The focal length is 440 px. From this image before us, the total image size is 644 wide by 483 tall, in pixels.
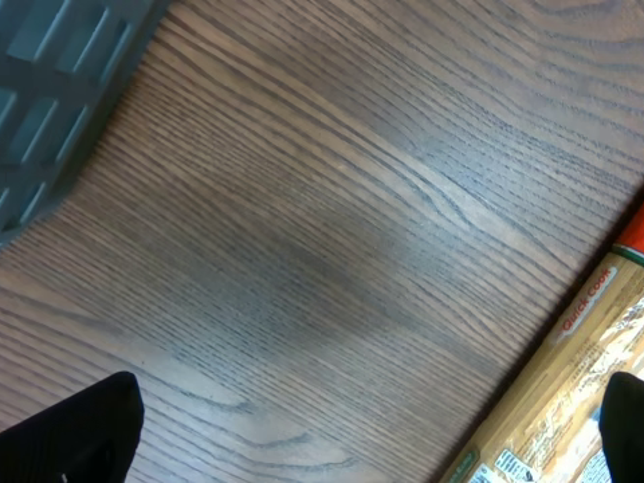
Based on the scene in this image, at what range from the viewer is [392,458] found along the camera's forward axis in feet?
0.818

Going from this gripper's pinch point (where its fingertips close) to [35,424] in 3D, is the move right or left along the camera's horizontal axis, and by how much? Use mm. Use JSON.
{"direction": "left", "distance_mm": 54}

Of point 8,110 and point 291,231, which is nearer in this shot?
point 8,110

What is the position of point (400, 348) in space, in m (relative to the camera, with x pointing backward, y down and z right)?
(-0.240, 0.059, 0.044)

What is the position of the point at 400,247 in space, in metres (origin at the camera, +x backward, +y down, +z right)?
(-0.232, 0.003, 0.042)

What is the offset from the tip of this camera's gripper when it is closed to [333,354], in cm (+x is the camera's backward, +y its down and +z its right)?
(-14.7, 2.9, -0.2)

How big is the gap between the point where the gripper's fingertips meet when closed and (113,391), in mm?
49

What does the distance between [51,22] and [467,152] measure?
0.187 meters

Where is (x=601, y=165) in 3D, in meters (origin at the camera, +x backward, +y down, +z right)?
(-0.220, -0.041, 0.151)

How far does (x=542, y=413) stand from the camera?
215mm

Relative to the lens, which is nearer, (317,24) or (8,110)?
(8,110)

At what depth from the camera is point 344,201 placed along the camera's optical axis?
23.0 cm

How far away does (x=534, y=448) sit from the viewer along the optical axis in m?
0.215

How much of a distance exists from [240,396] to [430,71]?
0.663 ft

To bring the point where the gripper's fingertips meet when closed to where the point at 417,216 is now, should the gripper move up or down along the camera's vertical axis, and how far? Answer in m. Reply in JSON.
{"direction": "up", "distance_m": 0.047}

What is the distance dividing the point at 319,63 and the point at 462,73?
7.3cm

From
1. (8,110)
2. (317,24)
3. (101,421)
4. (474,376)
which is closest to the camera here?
(101,421)

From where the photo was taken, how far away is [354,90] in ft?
0.727

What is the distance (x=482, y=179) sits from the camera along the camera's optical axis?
0.737ft

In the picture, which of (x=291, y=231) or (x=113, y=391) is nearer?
(x=113, y=391)

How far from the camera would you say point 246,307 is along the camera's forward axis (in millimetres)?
240

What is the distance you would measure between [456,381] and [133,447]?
0.190 m

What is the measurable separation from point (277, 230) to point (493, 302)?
0.125 metres

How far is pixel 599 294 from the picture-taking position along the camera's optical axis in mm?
214

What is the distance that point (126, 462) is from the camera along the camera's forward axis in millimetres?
92

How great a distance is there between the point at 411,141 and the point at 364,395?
0.142 metres

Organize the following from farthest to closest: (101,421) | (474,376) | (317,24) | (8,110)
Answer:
(474,376)
(317,24)
(8,110)
(101,421)
